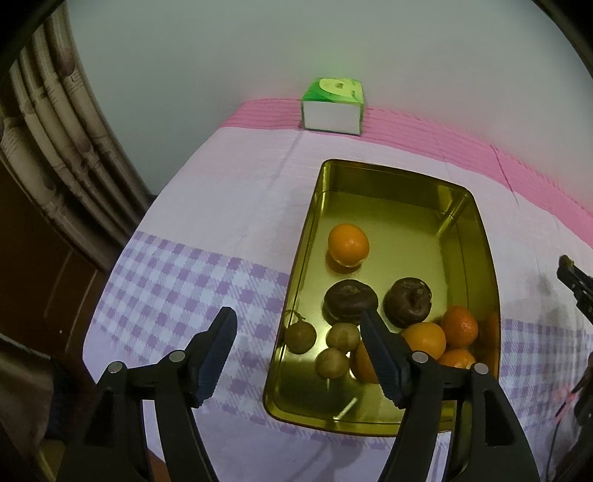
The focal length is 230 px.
Query: From the camera's point of view, which is nearer: the point at x=452, y=309 or the point at x=376, y=260?
Result: The point at x=452, y=309.
Query: How much farther than the point at x=211, y=271 is the point at x=391, y=141 from the camera (inches)?
Result: 4.1 inches.
Query: Estimate depth: the gold metal tray at x=478, y=237. (in inches)
Result: 6.8 inches.
Query: Find the difference in distance from the camera, the point at x=195, y=115 versus the point at x=184, y=78. (in inches)
Result: 4.2 inches.
